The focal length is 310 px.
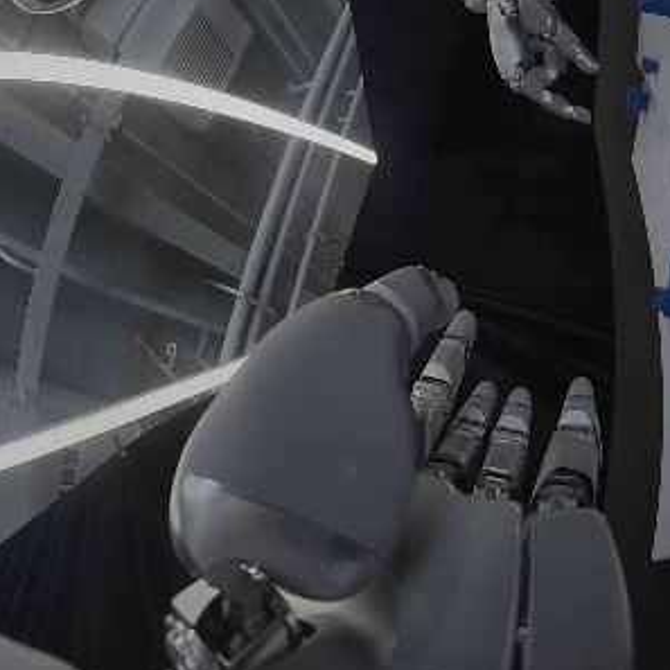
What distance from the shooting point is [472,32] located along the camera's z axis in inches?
39.07

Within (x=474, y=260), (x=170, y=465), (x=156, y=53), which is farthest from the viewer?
(x=156, y=53)

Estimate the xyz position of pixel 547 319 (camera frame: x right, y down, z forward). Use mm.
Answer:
(757, -28, 941)

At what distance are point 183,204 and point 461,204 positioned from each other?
1925mm

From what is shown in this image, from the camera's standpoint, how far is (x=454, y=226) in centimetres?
128.4

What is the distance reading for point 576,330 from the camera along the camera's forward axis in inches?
34.21

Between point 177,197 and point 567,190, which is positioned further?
point 177,197

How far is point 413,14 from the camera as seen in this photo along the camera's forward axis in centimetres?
107.8

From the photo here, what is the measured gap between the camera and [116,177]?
1.605 meters

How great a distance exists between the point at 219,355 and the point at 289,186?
4.050ft

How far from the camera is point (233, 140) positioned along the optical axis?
2.272 metres

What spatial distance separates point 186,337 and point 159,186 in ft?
3.206

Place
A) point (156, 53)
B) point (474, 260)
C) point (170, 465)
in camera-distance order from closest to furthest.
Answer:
point (170, 465) < point (474, 260) < point (156, 53)

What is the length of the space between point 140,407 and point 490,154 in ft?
6.779

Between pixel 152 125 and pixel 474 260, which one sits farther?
pixel 152 125

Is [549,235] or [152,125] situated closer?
[549,235]

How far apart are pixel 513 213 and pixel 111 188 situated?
90.07 inches

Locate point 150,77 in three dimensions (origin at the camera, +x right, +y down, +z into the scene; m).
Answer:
(-0.911, -0.940, 1.111)

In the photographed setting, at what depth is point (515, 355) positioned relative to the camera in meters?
0.956

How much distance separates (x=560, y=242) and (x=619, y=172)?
0.819m

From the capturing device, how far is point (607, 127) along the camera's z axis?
1.188ft

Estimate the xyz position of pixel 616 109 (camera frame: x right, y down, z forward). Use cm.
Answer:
(46.7, -28.7, 31.3)

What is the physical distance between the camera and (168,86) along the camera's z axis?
1185 millimetres
